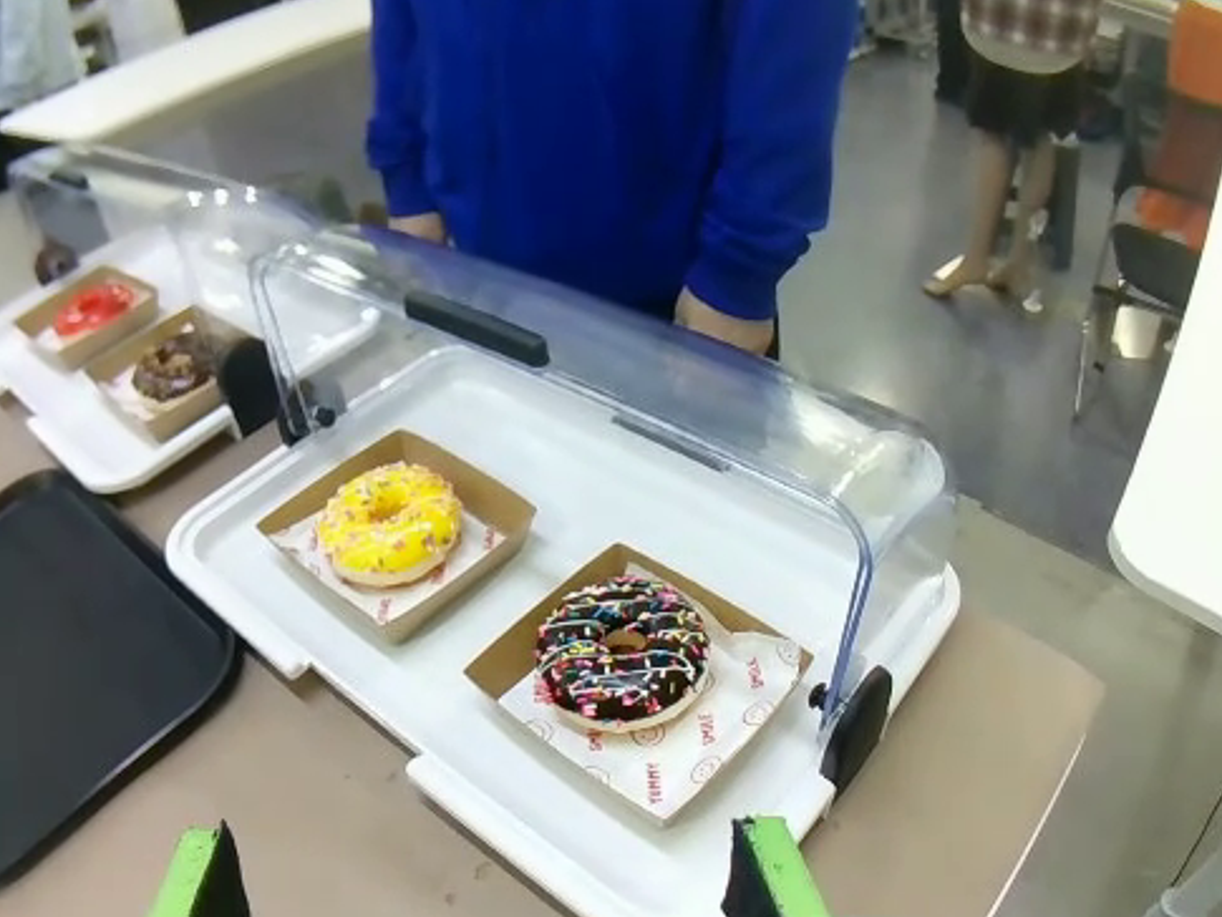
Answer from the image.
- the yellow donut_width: 87 mm
